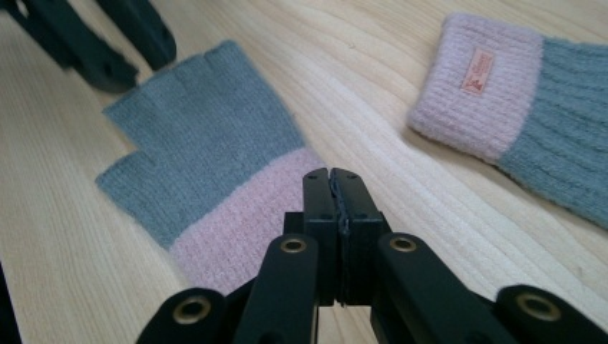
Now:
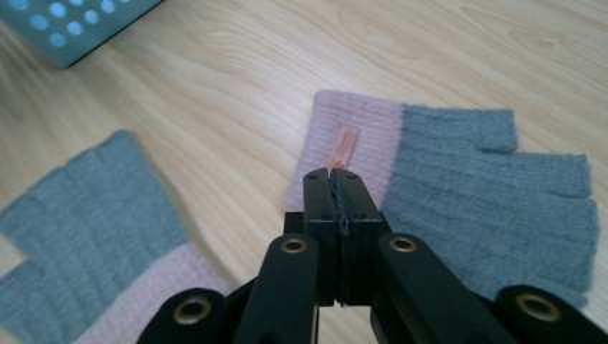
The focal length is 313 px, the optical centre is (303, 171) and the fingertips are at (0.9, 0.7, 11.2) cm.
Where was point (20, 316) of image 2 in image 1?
[136, 197]
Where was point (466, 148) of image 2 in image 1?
out of view
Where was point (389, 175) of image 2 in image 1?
[531, 100]
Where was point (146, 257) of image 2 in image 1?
[265, 155]
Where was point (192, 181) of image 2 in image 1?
[302, 94]
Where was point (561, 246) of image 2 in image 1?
out of view
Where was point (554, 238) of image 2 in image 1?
out of view
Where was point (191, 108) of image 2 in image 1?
[299, 28]
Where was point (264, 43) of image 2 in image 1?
out of view
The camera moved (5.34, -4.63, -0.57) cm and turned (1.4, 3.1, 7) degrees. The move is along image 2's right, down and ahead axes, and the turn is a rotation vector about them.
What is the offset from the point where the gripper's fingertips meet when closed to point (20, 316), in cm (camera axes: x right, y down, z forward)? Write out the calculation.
In image 1: (136, 197)
Lens distortion: small
Corrected for the turn = (136, 197) rotated by (-1.4, -3.1, -7) degrees = (118, 228)
Parallax in x = 118 - 20 = 98 px
Pixels from centre = 118 - 303 = -185 px
Depth = (focal length * move right - pixels from centre * move ahead) / parallax = (313 * 5.34 - (-185) * (-0.57)) / 98 = (1671.42 - 105.45) / 98 = 1565.97 / 98 = 16.0 cm
Right of the camera = (x - centre x) * depth / focal length = (20 - 303) * 16.0 / 313 = -14.5 cm
Down from the camera = (y - centre y) * depth / focal length = (316 - 171) * 16.0 / 313 = 7.4 cm
Offset = (right, down, depth) - fingertips = (-14.5, 7.4, 16.0) - (0.9, 0.7, 11.2) = (-15.4, 6.7, 4.8) cm
Between the fingers? no
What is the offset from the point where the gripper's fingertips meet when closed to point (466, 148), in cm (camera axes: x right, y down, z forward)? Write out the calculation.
In image 1: out of view, so can't triangulate
Estimated depth ~ 17.4 cm
Right of the camera = (x - centre x) * depth / focal length = (466 - 303) * 17.4 / 313 = 9.1 cm
Down from the camera = (y - centre y) * depth / focal length = (148 - 171) * 17.4 / 313 = -1.3 cm
Offset = (right, down, depth) - fingertips = (9.1, -1.3, 17.4) - (0.9, 0.7, 11.2) = (8.2, -2.0, 6.2) cm
Between the fingers? no
